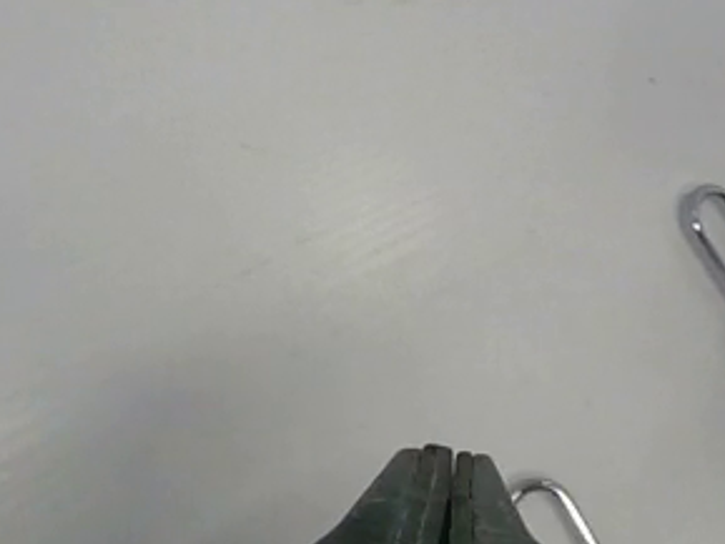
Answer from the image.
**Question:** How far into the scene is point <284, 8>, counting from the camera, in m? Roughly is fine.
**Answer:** 0.28m

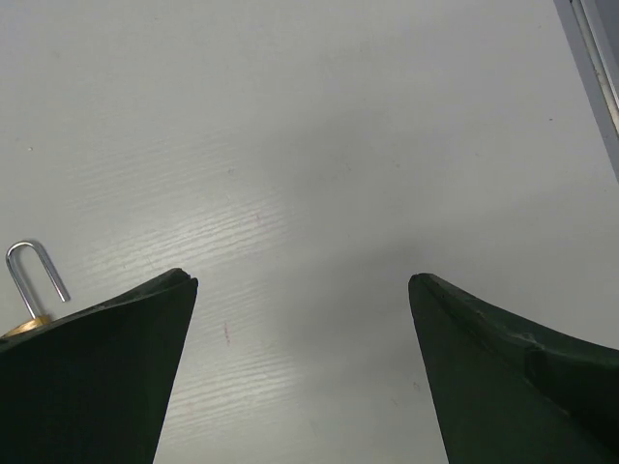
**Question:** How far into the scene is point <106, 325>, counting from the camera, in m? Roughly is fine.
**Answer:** 0.09m

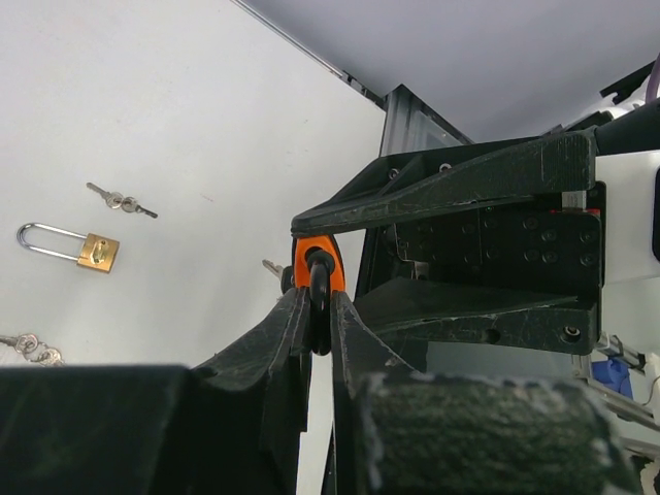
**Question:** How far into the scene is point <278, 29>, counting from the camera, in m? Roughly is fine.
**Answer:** 0.61m

